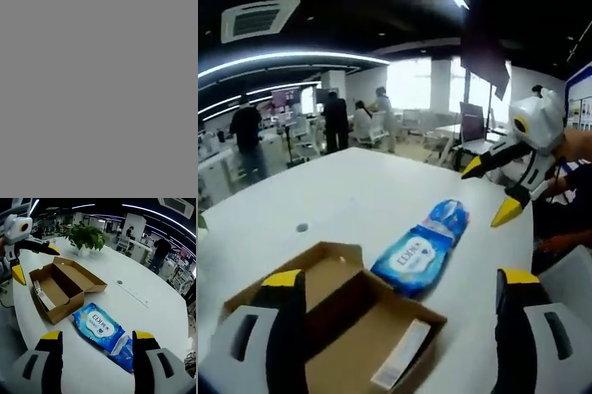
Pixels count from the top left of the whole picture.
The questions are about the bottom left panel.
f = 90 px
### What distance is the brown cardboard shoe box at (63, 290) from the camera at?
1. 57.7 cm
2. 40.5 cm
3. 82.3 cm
2. 40.5 cm

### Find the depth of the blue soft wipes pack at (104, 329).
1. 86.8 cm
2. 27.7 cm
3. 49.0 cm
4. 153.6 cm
2. 27.7 cm

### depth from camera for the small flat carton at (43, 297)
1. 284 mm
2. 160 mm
1. 284 mm

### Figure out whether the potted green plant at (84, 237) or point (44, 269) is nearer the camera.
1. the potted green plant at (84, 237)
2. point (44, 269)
2. point (44, 269)

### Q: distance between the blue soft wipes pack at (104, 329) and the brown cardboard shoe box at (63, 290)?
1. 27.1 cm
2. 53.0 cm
1. 27.1 cm

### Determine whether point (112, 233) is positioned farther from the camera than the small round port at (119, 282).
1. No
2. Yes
2. Yes

